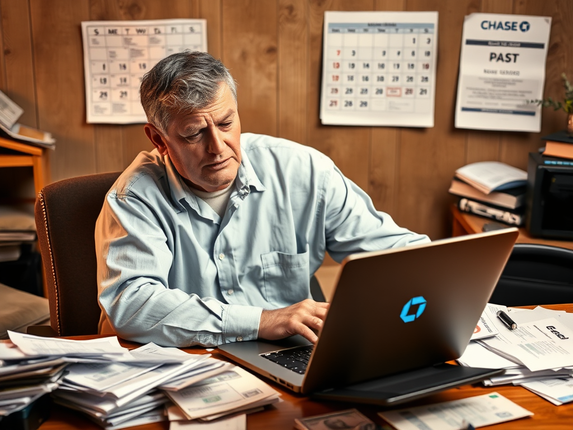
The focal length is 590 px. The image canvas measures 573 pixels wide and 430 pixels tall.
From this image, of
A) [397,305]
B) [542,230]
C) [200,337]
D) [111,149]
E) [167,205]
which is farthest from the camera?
[111,149]

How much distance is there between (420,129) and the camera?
247cm

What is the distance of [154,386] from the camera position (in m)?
0.92

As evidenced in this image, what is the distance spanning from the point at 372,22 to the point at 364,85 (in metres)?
0.25

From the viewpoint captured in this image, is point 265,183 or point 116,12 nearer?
point 265,183

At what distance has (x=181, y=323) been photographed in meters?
1.19

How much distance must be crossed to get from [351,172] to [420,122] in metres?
0.35

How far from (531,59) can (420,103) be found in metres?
0.47

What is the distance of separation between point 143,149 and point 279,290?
118 centimetres

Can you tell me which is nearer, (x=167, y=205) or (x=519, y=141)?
(x=167, y=205)

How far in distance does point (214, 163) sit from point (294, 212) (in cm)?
29

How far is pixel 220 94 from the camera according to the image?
1.37m

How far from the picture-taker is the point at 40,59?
7.77ft

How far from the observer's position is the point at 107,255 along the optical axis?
132 centimetres

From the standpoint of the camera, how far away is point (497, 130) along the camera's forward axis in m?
2.45

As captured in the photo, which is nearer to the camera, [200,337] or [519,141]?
[200,337]

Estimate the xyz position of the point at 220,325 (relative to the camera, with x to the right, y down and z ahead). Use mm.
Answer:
(-133, 224, 1189)

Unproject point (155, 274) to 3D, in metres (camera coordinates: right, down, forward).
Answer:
(-0.29, 0.13, 1.29)

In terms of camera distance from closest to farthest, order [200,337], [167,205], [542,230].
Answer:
1. [200,337]
2. [167,205]
3. [542,230]

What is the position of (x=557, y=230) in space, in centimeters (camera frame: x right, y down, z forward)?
(96, 6, 208)

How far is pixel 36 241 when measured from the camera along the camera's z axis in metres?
2.38

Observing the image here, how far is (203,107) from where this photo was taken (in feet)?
4.42

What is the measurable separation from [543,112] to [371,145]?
72 cm
